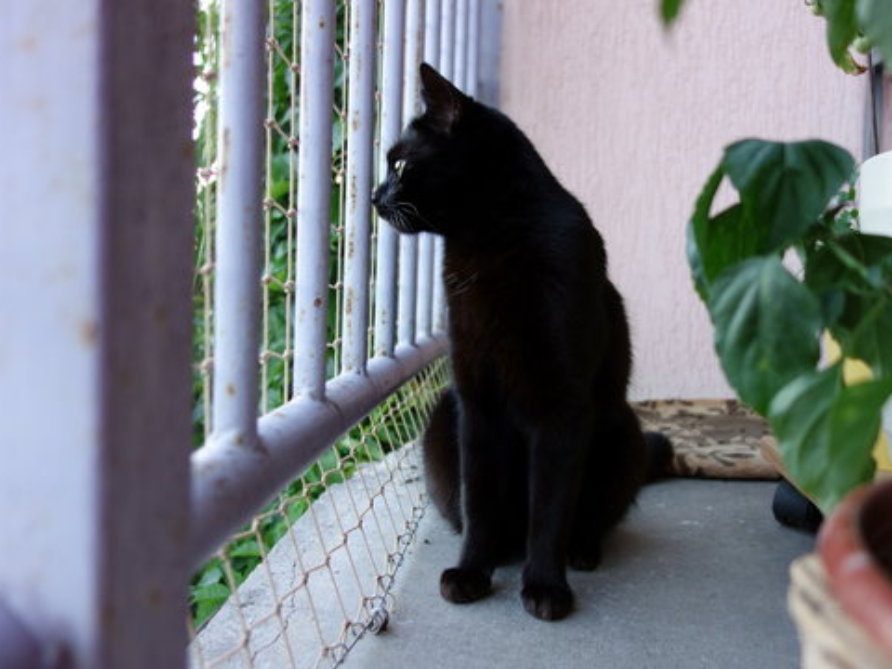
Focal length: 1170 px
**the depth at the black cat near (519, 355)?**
It's 0.867 meters away.

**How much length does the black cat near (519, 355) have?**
It's 0.430 meters long.

